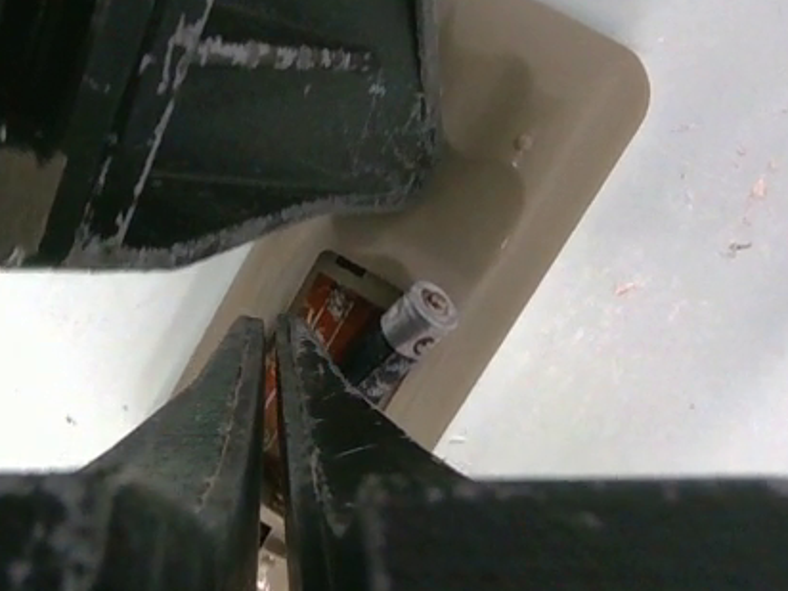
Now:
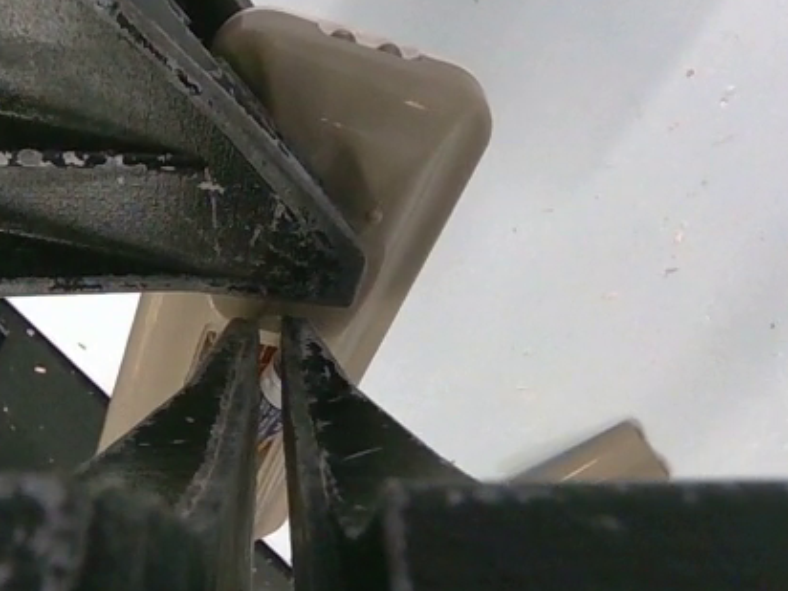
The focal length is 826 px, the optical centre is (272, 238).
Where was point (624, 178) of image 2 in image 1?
[672, 73]
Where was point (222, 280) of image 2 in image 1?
moved
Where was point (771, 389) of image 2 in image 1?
out of view
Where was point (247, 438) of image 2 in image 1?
on the gripper
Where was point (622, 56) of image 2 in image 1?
out of view
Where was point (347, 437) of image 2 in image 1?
on the gripper
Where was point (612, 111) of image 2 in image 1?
out of view
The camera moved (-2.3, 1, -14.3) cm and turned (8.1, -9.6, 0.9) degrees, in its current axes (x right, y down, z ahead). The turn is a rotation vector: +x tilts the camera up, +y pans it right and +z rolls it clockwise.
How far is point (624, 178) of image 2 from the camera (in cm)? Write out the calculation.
In image 1: (672, 73)
Lens distortion: small
Without the rotation = (672, 73) rotated by (-8.1, 9.6, -0.9) degrees = (847, 174)
Disparity in x = 847 - 624 = 223 px
Pixels from centre = 847 - 272 = 575 px
Depth = (focal length · move right - pixels from centre · move ahead) / disparity = (826 · (-2.3) - 575 · (-14.3)) / 223 = (-1899.8 - (-8222.5)) / 223 = 6322.7 / 223 = 28.4 cm
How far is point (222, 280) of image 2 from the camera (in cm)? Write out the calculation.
In image 1: it moved, so can't triangulate
Depth ≈ 13.5 cm
